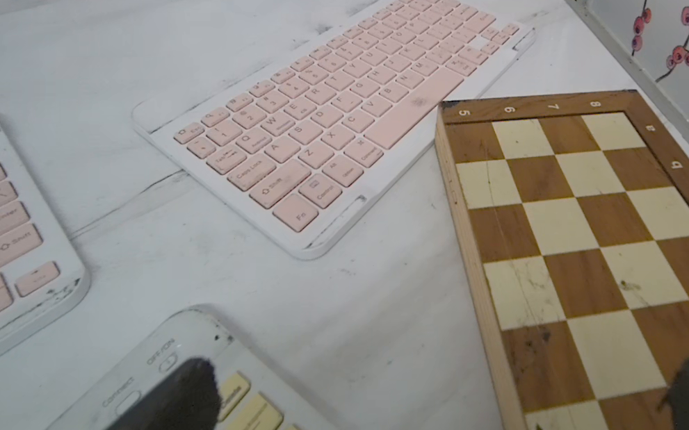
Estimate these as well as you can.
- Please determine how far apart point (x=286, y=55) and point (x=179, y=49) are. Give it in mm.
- ~73 millimetres
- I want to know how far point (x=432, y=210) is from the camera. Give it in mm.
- Close to 243 millimetres.
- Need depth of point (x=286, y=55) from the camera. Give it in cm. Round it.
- 33 centimetres from the camera.
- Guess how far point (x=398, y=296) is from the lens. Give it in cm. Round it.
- Estimated at 22 centimetres.
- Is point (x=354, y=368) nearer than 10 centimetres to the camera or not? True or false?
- False.
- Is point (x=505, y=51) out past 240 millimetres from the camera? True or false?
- True.
